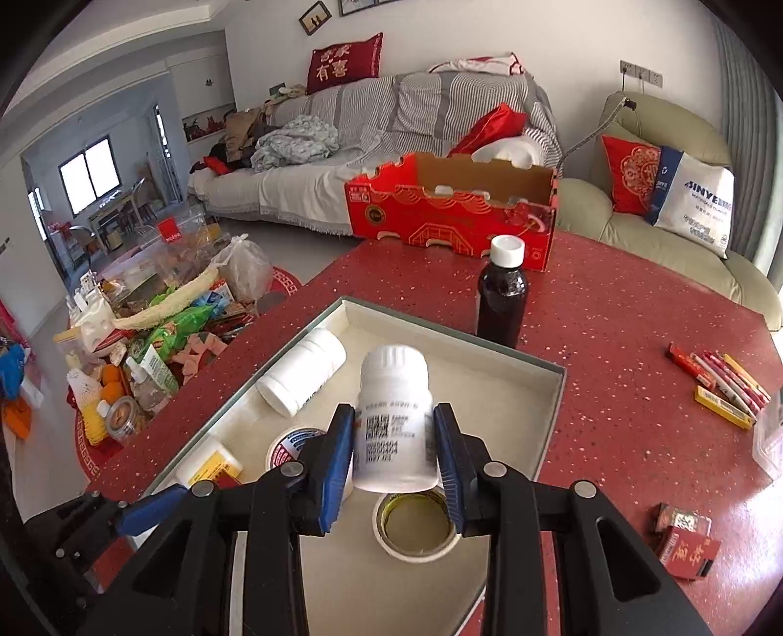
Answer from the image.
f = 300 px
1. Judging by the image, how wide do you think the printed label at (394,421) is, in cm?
2.7 centimetres.
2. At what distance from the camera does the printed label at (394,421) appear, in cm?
10.2 centimetres.
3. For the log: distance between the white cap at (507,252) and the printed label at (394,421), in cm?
14.6 centimetres.
